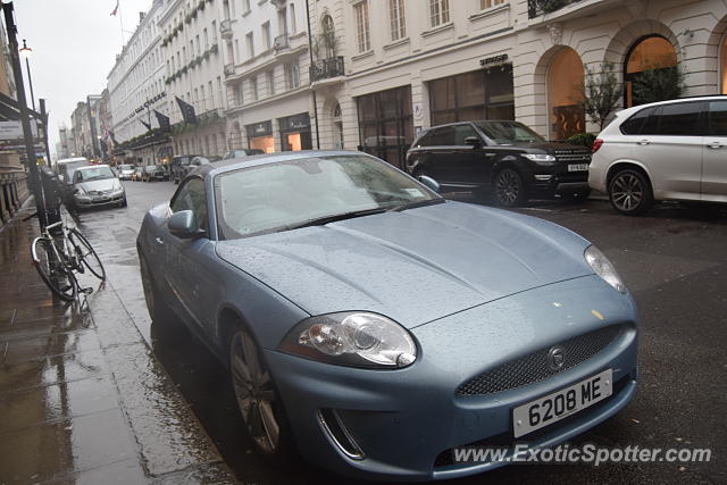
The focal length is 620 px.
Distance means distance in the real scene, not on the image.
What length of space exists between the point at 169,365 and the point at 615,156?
8023 mm

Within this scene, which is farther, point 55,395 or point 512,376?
point 55,395

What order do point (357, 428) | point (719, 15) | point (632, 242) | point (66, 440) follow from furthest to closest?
point (719, 15) → point (632, 242) → point (66, 440) → point (357, 428)

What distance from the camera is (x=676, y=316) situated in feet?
15.4

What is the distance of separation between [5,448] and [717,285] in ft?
18.2

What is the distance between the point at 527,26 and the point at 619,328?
1849 centimetres

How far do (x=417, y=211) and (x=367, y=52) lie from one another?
2626cm

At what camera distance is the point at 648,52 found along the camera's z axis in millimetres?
16875

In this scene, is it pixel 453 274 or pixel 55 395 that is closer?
pixel 453 274

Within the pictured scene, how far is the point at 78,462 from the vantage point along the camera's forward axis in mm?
3076

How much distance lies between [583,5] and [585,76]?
1.92 metres

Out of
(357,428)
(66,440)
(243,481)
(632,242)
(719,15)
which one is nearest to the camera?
(357,428)

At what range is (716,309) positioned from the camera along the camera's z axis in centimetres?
478

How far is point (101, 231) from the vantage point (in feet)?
48.8

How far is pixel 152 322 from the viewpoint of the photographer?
573cm

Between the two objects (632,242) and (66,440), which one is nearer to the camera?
(66,440)

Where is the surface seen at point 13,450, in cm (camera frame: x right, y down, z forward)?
(-186, 110, 328)

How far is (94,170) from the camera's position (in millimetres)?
23312

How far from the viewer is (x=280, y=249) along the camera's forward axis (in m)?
3.21

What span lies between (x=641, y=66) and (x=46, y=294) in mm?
15497

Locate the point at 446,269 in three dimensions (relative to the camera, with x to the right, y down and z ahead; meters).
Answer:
(0.38, 0.12, 2.78)

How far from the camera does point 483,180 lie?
12.9 meters

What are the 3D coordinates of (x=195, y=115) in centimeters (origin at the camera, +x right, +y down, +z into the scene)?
(-1471, -1117, 5425)
